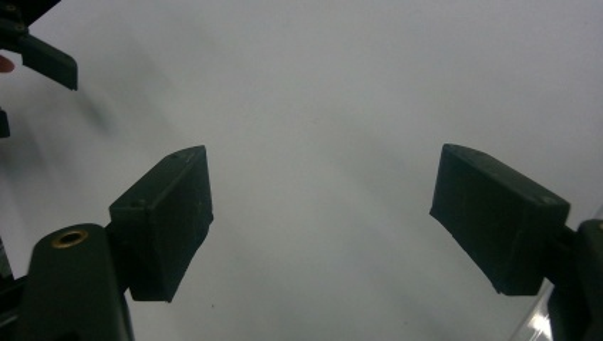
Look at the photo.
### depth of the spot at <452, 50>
21.2 cm

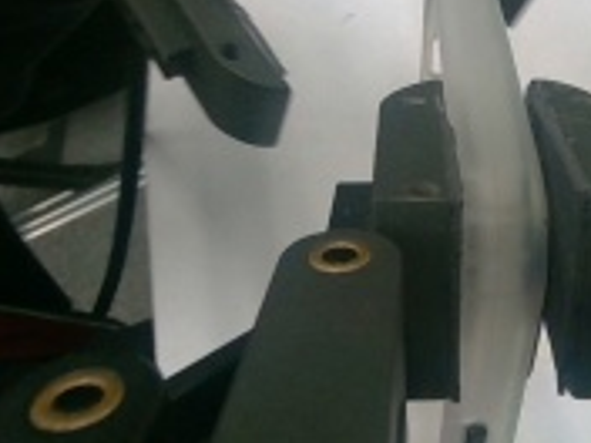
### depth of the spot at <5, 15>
24.8 cm

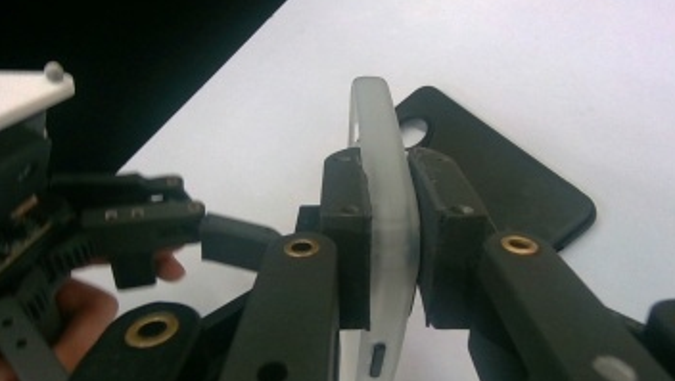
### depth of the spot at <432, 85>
33.5 cm

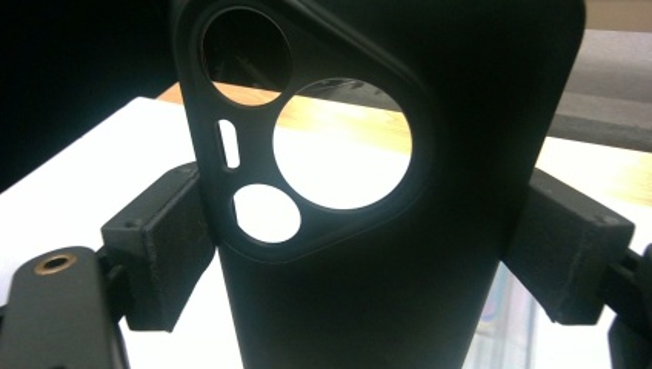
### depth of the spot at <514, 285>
26.5 cm

